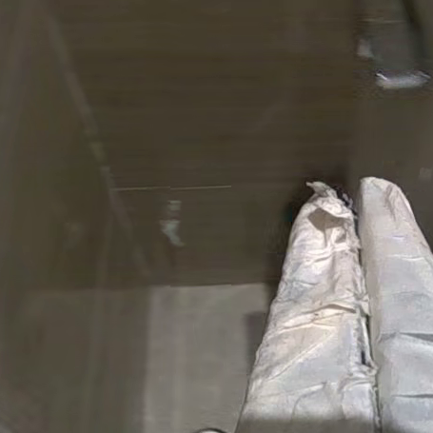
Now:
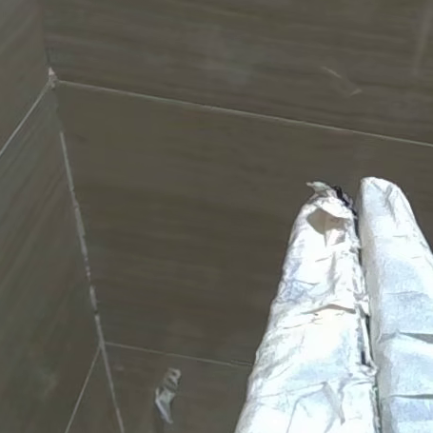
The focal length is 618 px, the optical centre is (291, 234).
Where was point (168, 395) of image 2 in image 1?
[174, 223]
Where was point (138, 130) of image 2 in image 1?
[109, 4]
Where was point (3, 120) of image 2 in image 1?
[13, 12]
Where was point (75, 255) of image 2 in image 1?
[80, 116]
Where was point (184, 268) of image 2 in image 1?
[166, 111]
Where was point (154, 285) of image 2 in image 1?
[145, 129]
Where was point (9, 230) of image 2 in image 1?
[34, 96]
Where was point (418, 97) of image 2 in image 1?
out of view
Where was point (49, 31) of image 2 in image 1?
out of view
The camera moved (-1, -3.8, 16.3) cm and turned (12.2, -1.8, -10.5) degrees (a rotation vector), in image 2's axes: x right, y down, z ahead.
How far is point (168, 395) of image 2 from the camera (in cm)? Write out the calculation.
In image 1: (174, 223)
Lens distortion: small
Corrected for the turn = (174, 223) rotated by (-12.2, 1.8, 10.5) degrees = (184, 335)
Parallax in y = 335 - 395 = -60 px
Pixels from centre = 335 - 234 = 101 px
Depth = (focal length × move down - pixels from centre × move ahead) / parallax = (618 × (-3.8) - 101 × 16.3) / (-60) = (-2348.4 - 1646.3) / (-60) = -3994.7 / (-60) = 66.6 cm
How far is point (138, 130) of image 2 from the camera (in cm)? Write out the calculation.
In image 1: (109, 4)
Lens distortion: small
Corrected for the turn = (109, 4) rotated by (-12.2, 1.8, 10.5) degrees = (170, 120)
Parallax in x = 170 - 138 = 32 px
Pixels from centre = 170 - 291 = -121 px
Depth = (focal length × move right - pixels from centre × move ahead) / parallax = (618 × (-1) - (-121) × 16.3) / 32 = (-618 - (-1972.3)) / 32 = 1354.3 / 32 = 42.3 cm
